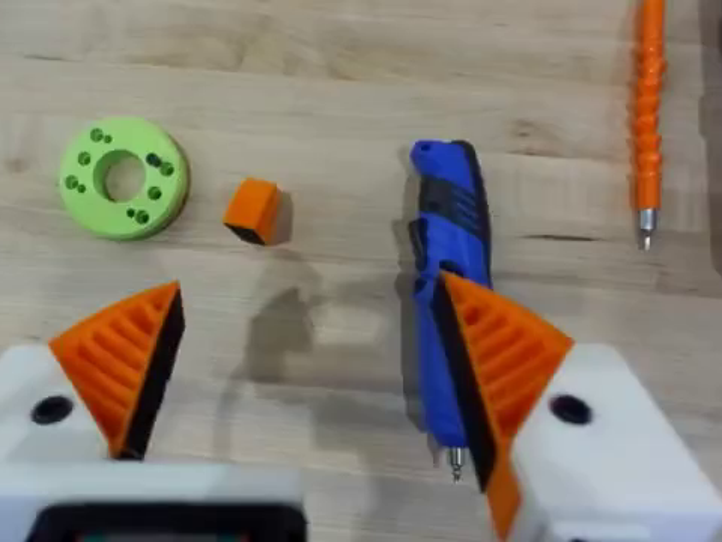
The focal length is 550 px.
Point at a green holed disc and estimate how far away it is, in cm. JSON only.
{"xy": [116, 137], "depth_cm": 39.4}
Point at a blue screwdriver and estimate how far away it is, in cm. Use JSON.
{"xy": [450, 226], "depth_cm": 36.3}
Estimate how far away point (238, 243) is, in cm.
40.5
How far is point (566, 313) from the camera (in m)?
0.392
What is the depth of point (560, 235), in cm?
39.6
